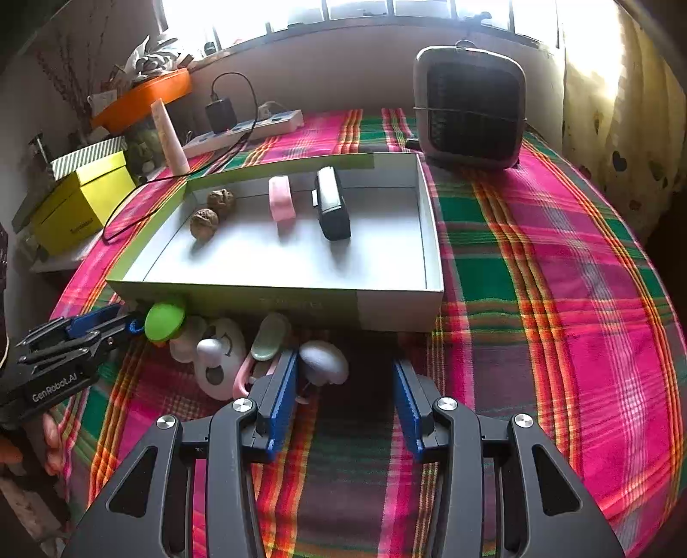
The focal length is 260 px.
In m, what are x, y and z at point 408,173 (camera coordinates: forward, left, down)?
(0.209, -0.058, -0.099)

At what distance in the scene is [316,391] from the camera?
0.405 feet

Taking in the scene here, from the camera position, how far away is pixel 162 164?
0.469 m

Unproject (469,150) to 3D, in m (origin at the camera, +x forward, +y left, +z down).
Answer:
(0.222, -0.131, -0.141)

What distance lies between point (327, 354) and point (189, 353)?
9.4cm

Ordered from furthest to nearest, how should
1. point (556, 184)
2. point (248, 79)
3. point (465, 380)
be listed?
1. point (248, 79)
2. point (556, 184)
3. point (465, 380)

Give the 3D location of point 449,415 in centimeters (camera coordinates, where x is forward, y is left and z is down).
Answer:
(7.2, -3.4, 4.1)

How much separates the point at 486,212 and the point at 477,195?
0.027m

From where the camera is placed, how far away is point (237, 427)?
0.214 ft

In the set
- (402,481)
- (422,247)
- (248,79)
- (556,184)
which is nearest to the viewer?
(402,481)

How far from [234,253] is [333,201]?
8.9 centimetres

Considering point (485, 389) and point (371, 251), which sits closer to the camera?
point (485, 389)

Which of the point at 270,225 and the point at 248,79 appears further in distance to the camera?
the point at 248,79

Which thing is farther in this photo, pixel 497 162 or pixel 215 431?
pixel 497 162

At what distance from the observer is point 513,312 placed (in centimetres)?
13.3

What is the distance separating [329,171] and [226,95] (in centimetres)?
55.1

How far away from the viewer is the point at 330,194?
0.586 ft

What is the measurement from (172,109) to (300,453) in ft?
2.429

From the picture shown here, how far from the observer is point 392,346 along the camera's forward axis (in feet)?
0.436

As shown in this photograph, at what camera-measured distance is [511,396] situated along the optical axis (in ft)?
0.342

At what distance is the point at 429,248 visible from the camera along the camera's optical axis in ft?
0.491

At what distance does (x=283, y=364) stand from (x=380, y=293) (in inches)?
1.99

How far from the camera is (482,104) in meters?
0.180
